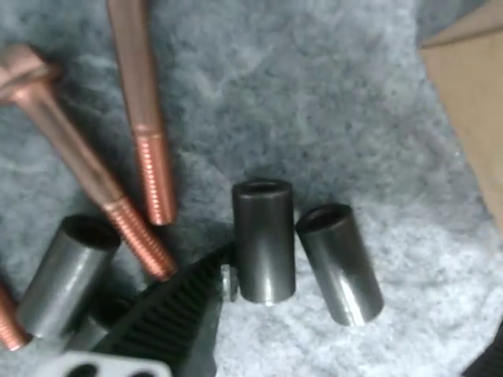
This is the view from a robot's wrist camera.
Input: What does the grey-looking sleeve measure across? Tell me briefly.
Output: About 1.6 centimeters, judging by the image.
Input: Give the depth of the grey-looking sleeve relative to the camera. Tell me briefly.
Output: The depth is 9.3 centimeters.
Input: How long is the grey-looking sleeve in reality? Tell me briefly.
Output: Around 3.6 centimeters, longest side.
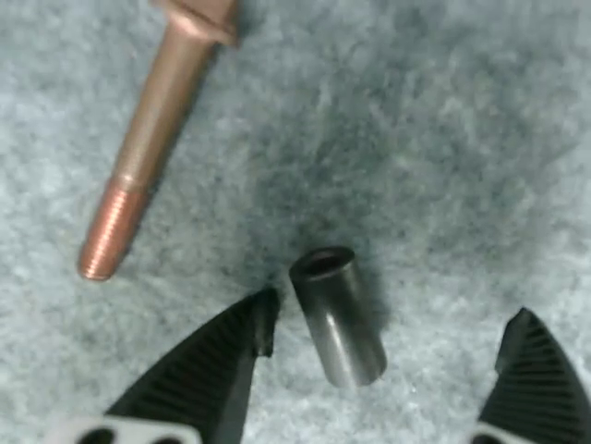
Input: What does the sleeve measure across? Tell me briefly.
Output: About 1.5 centimeters, judging by the image.
Input: Give the depth of the sleeve relative to the camera. Tell me briefly.
Output: The depth is 9.8 centimeters.
Input: How long is the sleeve in reality? Tell me briefly.
Output: Around 3.6 centimeters, longest side.
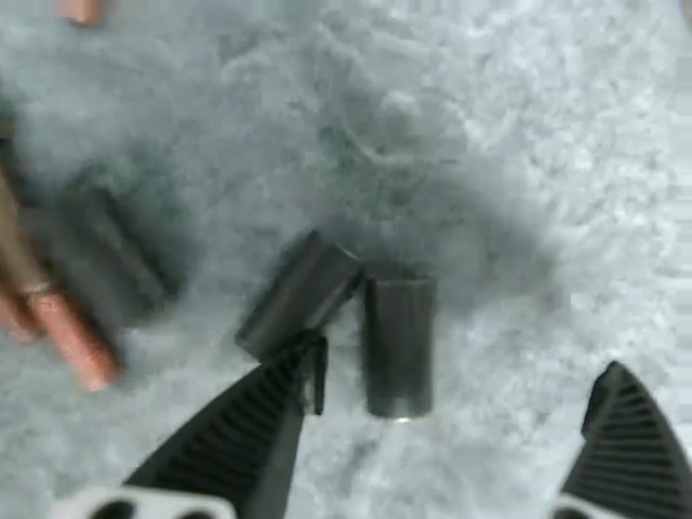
Input: What does the sleeves measure across? Tell me briefly.
Output: About 1.8 centimeters, judging by the image.
Input: Give the depth of the sleeves relative to the camera. Tell me briefly.
Output: The depth is 11.7 centimeters.
Input: How long is the sleeves in reality? Tell me briefly.
Output: Around 3.5 centimeters, longest side.
